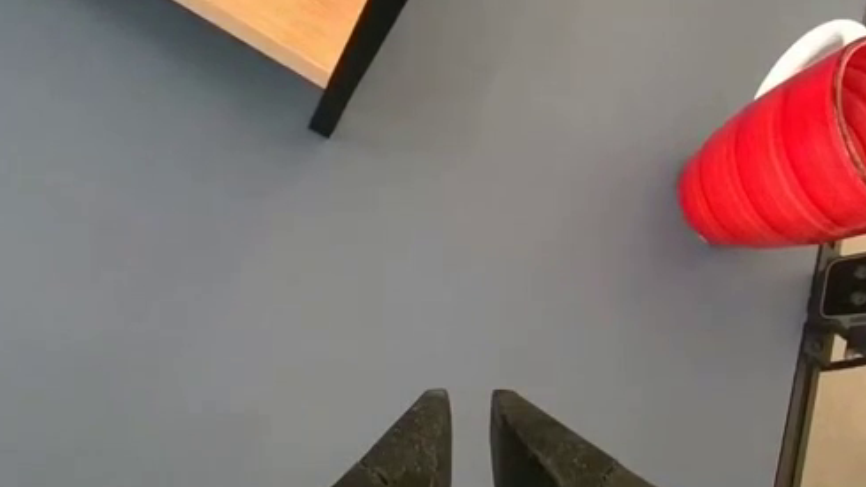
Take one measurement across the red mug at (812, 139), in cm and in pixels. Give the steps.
Actual span ~ 8.0 cm
Edges: (795, 74), (839, 238)
Apparent span = sqrt((839 - 795)**2 + (238 - 74)**2) = 170 px
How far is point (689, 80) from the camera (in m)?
0.35
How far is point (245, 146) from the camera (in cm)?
25.2
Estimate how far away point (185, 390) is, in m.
0.23
